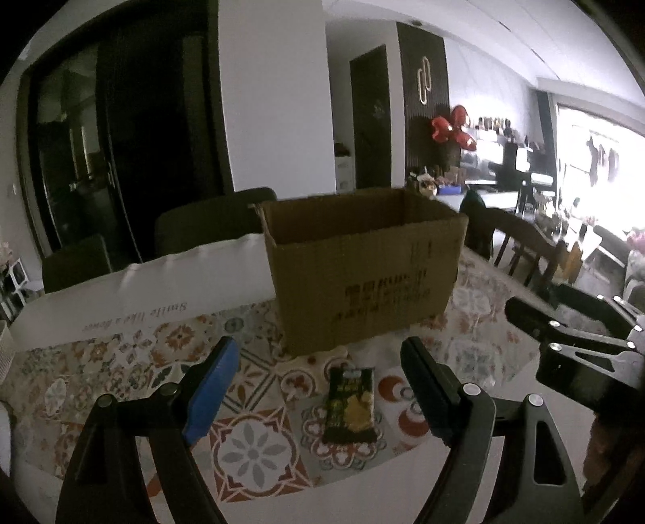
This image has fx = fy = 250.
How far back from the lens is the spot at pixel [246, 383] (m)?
0.259 meters

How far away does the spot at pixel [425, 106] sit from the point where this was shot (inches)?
78.0 inches

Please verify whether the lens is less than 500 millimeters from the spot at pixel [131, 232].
nope

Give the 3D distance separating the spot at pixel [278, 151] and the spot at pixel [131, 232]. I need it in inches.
41.2 inches

